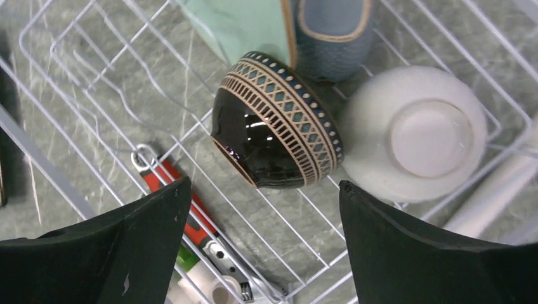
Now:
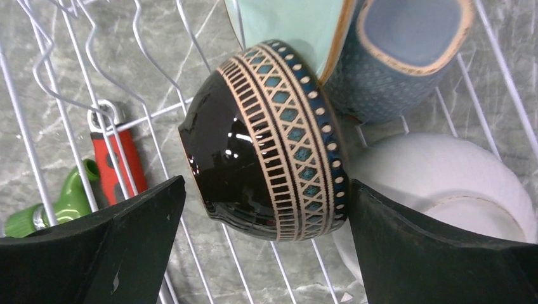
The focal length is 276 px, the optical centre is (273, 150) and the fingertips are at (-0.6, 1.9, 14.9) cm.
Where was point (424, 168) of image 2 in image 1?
[386, 97]
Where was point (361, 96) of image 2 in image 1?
[324, 66]
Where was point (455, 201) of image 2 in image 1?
[412, 110]
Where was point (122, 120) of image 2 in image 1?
[158, 153]
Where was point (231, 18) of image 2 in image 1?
[209, 45]
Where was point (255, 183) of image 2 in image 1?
[276, 149]
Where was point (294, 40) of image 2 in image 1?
[263, 46]
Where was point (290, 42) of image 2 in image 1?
[261, 49]
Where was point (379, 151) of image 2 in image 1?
[356, 98]
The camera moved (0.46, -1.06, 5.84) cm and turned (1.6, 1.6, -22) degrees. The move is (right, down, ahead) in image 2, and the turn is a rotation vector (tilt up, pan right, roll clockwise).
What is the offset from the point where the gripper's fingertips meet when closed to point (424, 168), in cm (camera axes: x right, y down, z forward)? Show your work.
Match in image 1: (386, 97)
Lens distortion: small
Without the rotation = (386, 97) rotated by (-1.6, -1.6, 22) degrees = (387, 149)
Shift in x = 387 - 424 = -37 px
Pixels from centre = 387 - 273 = 114 px
Depth = (focal length * move right - pixels from centre * move ahead) / shift = (276 * 0.46 - 114 * 5.84) / (-37) = (126.96 - 665.76) / (-37) = -538.8 / (-37) = 14.6 cm
Right of the camera = (x - centre x) * depth / focal length = (424 - 273) * 14.6 / 276 = 8.0 cm
Down from the camera = (y - centre y) * depth / focal length = (168 - 150) * 14.6 / 276 = 1.0 cm
Offset = (right, down, depth) - fingertips = (8.0, 1.0, 14.6) - (-0.6, 1.9, 14.9) = (8.6, -0.9, -0.3) cm
Would the fingertips close on that exact spot? no
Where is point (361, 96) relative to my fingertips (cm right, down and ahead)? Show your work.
Match in image 1: (324, 66)
Lens distortion: small
Without the rotation = (324, 66) rotated by (-1.6, -1.6, 22) degrees = (342, 98)
Shift in x = 342 - 361 = -19 px
Pixels from centre = 342 - 273 = 69 px
Depth = (focal length * move right - pixels from centre * move ahead) / shift = (276 * 0.46 - 69 * 5.84) / (-19) = (126.96 - 402.96) / (-19) = -276 / (-19) = 14.5 cm
Right of the camera = (x - centre x) * depth / focal length = (361 - 273) * 14.5 / 276 = 4.6 cm
Down from the camera = (y - centre y) * depth / focal length = (96 - 150) * 14.5 / 276 = -2.8 cm
Offset = (right, down, depth) - fingertips = (4.6, -2.8, 14.5) - (-0.6, 1.9, 14.9) = (5.2, -4.7, -0.4) cm
Would the fingertips close on that exact spot? no
